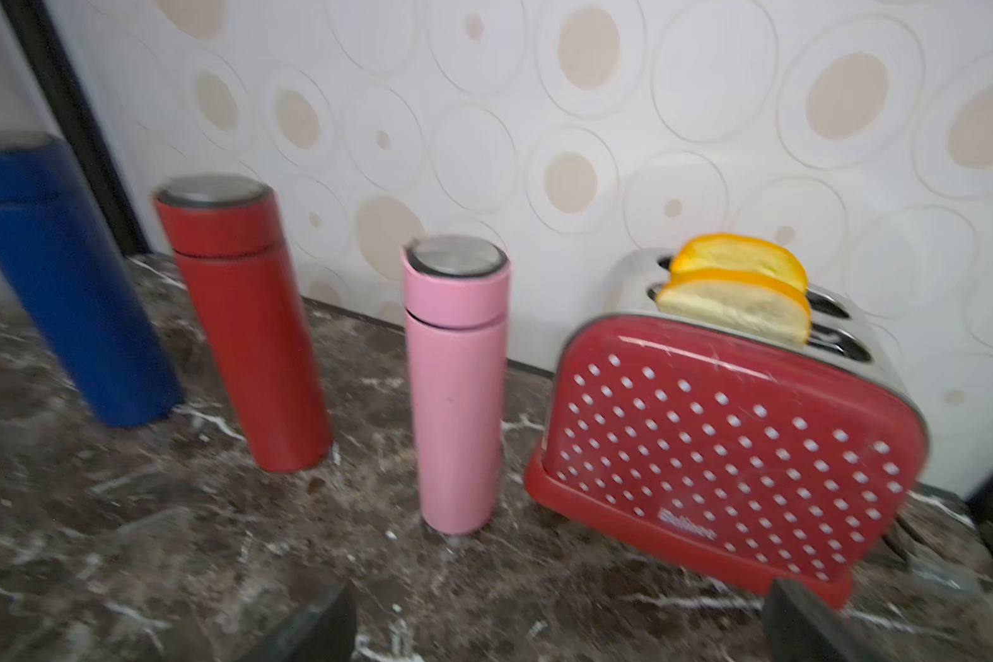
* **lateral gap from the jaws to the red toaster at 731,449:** 0.114 m to the right
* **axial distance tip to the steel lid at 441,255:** 0.180 m
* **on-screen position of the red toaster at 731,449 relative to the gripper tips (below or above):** above
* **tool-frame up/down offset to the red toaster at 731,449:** 0.088 m down
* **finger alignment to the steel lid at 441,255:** 0.069 m to the left; 0.032 m up
